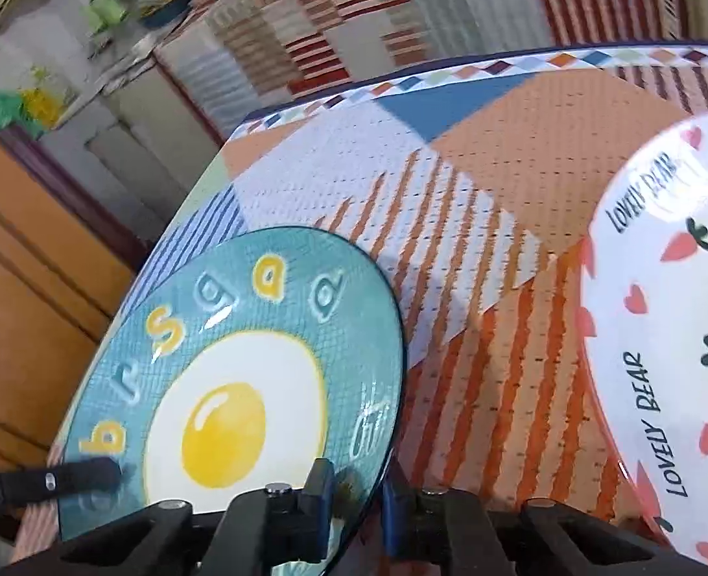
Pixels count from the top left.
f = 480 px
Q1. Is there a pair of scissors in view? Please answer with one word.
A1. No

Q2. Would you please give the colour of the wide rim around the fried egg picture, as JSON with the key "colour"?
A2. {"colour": "teal"}

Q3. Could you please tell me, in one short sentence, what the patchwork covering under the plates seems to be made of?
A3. It seems to be made of fabric.

Q4. How far from the camera would you say point column 152, row 411 is? Answer in a sentence.
A4. The depth at point column 152, row 411 is 9.6 inches.

Q5. does point column 688, row 69 sit closer to the lens than the striped patchwork cover located at column 378, row 23 does
A5. Yep

